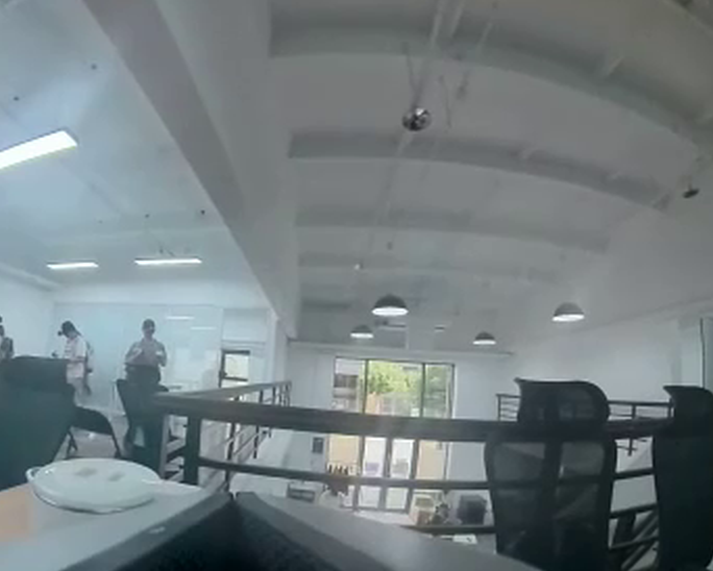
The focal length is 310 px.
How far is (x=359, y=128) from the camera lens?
3.42m

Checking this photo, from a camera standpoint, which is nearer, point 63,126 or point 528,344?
point 63,126

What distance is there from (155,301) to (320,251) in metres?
3.40

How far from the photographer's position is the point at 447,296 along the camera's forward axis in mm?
7017

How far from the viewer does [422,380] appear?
667.5 cm

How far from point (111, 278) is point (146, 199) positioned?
8.044 feet

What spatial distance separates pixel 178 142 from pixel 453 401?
664.2 centimetres

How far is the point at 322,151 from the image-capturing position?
3621 millimetres

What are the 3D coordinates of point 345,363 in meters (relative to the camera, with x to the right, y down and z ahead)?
(-0.199, 1.646, 6.667)

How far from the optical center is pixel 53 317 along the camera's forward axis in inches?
182.04

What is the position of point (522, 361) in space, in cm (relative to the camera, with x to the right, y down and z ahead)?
(362.2, 149.6, 677.8)

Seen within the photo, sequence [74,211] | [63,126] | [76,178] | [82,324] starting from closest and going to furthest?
[63,126], [76,178], [74,211], [82,324]

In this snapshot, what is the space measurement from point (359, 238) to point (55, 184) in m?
4.96

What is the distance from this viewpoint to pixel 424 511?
6434 mm

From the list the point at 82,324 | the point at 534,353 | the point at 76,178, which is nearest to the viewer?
the point at 76,178

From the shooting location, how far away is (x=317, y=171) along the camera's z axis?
160.61 inches

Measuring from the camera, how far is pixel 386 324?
693.6 cm

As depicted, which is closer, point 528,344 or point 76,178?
point 76,178

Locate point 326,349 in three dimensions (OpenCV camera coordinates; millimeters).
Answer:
(-612, 1356, 6725)

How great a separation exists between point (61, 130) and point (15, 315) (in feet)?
17.92

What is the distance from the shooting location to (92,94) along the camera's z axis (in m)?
2.19

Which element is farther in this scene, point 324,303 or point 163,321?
point 324,303

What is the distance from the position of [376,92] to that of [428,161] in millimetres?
1097
